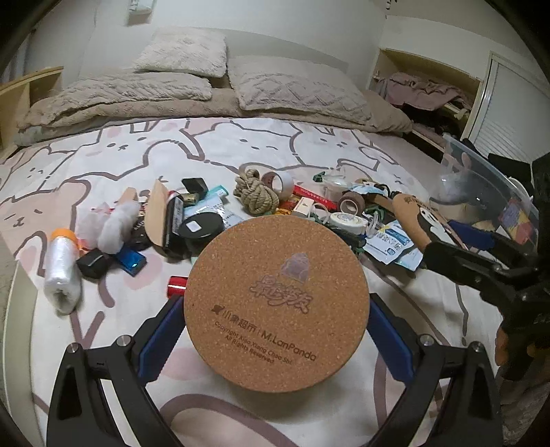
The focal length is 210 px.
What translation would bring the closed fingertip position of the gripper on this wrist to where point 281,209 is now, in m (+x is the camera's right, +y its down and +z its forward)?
(0.012, -0.070, 0.152)

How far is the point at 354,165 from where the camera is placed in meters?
0.504

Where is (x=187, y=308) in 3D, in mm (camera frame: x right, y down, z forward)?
(-44, 37, 98)

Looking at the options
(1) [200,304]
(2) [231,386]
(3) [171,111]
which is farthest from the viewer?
(3) [171,111]

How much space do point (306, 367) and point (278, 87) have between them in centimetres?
86.1

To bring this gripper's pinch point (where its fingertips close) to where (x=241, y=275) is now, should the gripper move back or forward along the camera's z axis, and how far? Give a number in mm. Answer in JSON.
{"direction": "back", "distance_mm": 25}

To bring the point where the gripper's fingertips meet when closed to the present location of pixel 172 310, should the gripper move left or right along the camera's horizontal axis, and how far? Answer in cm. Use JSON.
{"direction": "left", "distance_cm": 4.9}

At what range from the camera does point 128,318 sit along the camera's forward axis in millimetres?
146

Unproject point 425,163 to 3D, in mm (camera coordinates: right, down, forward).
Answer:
(709, -339, 750)

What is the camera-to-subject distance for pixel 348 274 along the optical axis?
4.01 inches

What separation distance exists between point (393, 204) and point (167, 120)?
61.6 cm

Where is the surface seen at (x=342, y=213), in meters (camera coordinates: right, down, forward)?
(0.105, -0.034, 0.305)

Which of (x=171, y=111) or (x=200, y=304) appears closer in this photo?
(x=200, y=304)

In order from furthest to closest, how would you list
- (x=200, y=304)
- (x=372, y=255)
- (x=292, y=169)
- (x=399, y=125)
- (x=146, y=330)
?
1. (x=399, y=125)
2. (x=292, y=169)
3. (x=372, y=255)
4. (x=200, y=304)
5. (x=146, y=330)

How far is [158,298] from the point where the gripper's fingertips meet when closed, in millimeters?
114

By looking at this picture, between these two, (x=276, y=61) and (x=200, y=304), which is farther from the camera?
(x=276, y=61)

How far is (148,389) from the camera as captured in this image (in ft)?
0.351

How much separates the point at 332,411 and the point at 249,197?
0.823ft

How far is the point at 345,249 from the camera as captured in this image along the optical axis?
109 millimetres

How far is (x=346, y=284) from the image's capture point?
99mm

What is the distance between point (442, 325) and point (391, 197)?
261 millimetres

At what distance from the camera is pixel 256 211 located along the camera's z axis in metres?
0.274

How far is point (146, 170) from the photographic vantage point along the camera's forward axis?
31.7 centimetres

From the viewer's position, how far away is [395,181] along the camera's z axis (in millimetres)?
483

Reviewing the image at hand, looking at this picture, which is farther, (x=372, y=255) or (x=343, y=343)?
(x=372, y=255)

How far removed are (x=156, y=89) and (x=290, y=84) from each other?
1.668ft

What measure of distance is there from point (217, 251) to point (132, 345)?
0.067m
